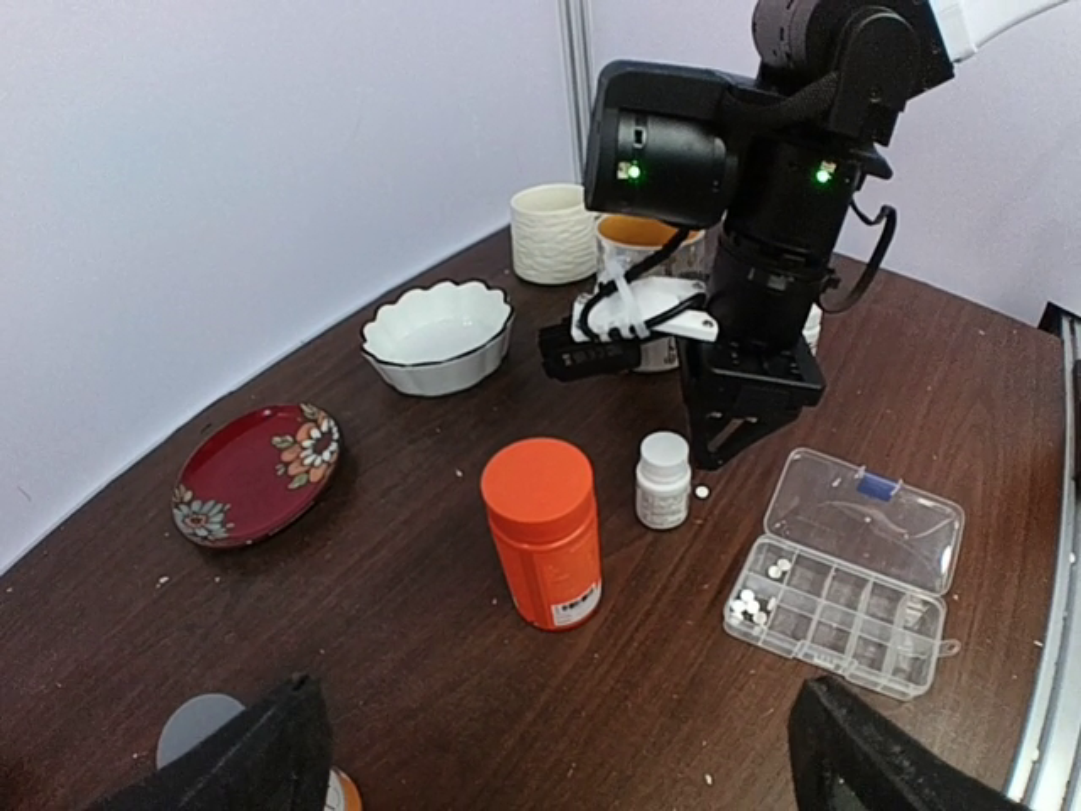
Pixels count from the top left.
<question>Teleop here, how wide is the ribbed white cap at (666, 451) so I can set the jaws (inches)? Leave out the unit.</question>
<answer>1.1</answer>
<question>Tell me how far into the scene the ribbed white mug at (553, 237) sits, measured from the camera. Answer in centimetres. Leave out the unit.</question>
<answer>56.8</answer>
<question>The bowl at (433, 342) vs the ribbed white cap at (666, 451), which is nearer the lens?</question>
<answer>ribbed white cap</answer>
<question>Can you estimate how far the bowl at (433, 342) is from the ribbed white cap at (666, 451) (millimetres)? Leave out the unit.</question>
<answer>292</answer>
